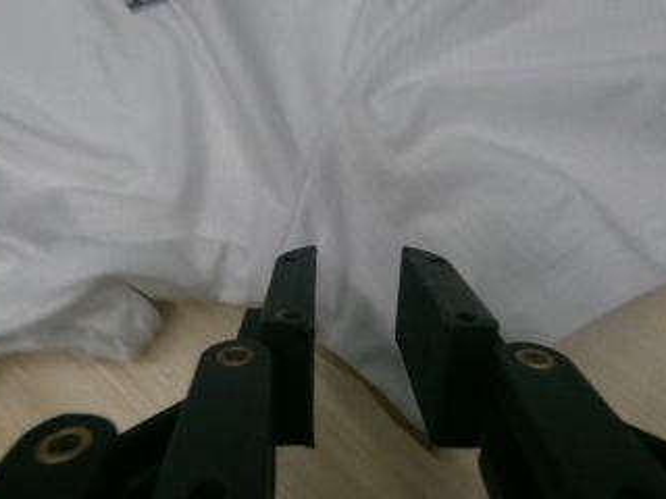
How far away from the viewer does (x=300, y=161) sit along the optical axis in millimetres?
156

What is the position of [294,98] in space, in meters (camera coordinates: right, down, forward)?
(-0.014, -0.055, 0.163)

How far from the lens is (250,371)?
66mm

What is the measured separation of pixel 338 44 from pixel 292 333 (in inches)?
5.17

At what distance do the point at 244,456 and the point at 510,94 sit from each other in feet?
0.494

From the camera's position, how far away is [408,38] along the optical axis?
0.544 ft

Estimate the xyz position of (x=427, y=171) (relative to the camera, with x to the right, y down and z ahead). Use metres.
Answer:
(0.031, -0.025, 0.149)

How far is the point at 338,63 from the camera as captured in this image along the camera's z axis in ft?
0.550

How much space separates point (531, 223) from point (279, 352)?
0.094 meters

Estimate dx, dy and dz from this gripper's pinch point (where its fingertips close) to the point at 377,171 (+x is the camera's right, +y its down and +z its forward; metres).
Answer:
(0.011, -0.032, 0.038)

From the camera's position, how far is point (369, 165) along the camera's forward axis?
151 mm

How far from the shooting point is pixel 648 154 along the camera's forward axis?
6.20 inches

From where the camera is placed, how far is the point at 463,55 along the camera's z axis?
16.7 cm

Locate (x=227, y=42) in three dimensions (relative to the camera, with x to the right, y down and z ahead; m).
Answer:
(-0.039, -0.076, 0.165)

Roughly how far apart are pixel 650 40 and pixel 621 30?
0.010 meters

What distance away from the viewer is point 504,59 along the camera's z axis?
0.167m

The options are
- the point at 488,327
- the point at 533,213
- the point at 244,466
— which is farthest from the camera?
the point at 533,213

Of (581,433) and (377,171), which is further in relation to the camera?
(377,171)

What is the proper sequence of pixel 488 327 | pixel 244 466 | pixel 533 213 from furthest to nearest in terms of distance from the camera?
pixel 533 213 → pixel 488 327 → pixel 244 466

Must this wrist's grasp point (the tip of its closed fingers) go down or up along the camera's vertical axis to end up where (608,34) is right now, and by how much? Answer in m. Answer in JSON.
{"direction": "up", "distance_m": 0.085}

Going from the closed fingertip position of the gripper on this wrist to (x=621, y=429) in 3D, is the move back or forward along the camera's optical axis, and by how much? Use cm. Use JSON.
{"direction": "back", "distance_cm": 5.6}

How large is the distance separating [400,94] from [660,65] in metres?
0.089

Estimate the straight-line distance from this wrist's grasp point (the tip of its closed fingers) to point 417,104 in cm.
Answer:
7.8

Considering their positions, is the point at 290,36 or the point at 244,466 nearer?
the point at 244,466

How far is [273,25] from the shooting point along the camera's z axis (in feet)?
0.553

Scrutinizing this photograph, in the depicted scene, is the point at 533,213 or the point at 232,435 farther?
the point at 533,213

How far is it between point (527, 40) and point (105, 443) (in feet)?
0.596
